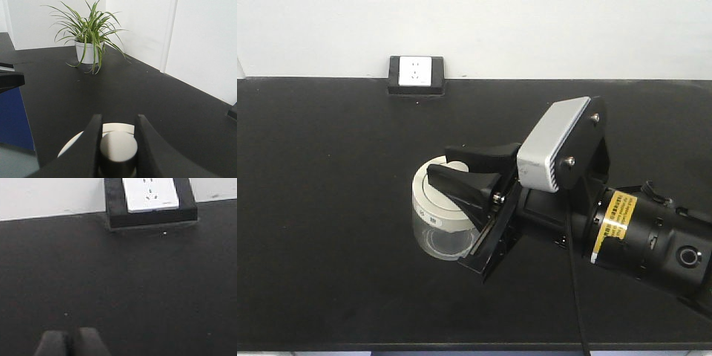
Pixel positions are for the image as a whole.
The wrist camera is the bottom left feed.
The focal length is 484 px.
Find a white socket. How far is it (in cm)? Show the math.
Location: (150, 191)
Opposite edges: (124, 193), (174, 188)
Span in pixels = √((174 - 124)² + (193 - 188)²) = 50 px
True span ≈ 8.5 cm
Distance = focal length · true span / span in pixels = 484 · 8.5 / 50 = 82.3 cm
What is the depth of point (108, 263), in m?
0.691
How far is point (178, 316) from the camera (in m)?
0.552
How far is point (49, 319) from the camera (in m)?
0.569
